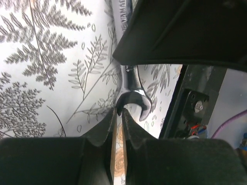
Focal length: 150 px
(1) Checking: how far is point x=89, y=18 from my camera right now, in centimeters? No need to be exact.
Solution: 12
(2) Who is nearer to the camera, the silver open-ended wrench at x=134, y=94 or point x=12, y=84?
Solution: point x=12, y=84
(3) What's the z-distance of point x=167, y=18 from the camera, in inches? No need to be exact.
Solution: 3
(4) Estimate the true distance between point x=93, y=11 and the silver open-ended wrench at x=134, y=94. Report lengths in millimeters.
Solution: 79
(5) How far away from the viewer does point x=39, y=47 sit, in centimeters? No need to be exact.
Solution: 10
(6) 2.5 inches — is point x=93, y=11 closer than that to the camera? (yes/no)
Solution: No.
